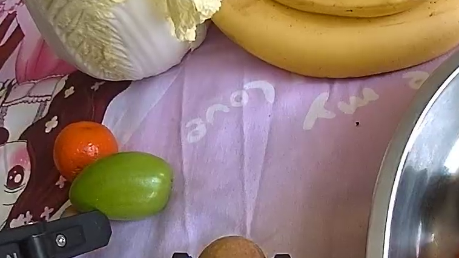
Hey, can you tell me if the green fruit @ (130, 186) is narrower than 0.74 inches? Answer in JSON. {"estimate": false}
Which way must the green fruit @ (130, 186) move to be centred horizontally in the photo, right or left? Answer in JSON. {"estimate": "right"}
